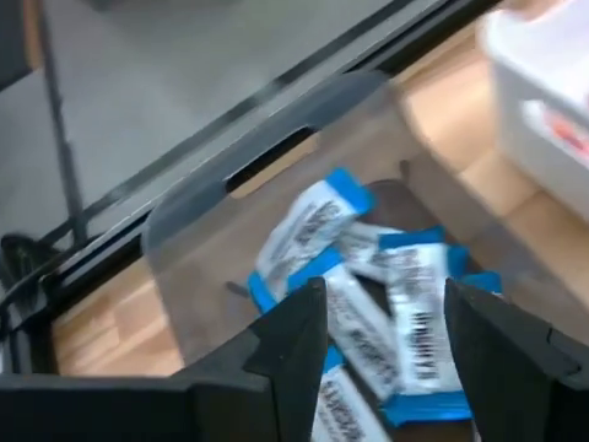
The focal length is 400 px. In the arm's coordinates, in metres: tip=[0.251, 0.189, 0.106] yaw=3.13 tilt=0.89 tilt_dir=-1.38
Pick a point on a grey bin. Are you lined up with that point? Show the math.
Grey bin: at (200, 221)
Going straight down, the gripper lands at: (420, 355)
Error right in the picture ≈ -0.110 m
Error up in the picture ≈ 0.070 m
Picture right, in the arm's axes = (cos(yaw), sin(yaw)) = (cos(3.13), sin(3.13)) = (-1.000, 0.012)
Picture up, in the arm's axes = (-sin(yaw), cos(yaw)) = (-0.012, -1.000)
Move = error right × picture right + error up × picture up = -0.110 × (-1.000, 0.012) + 0.070 × (-0.012, -1.000) = (0.109, -0.071) m
Goal = tip + move = (0.251, 0.189) + (0.109, -0.071) = (0.360, 0.118) m
Length of the move = √(0.109² + (-0.071)²) = 0.130 m
Lined up (within 0.02 m)? 0.130 ≥ 0.02, so no
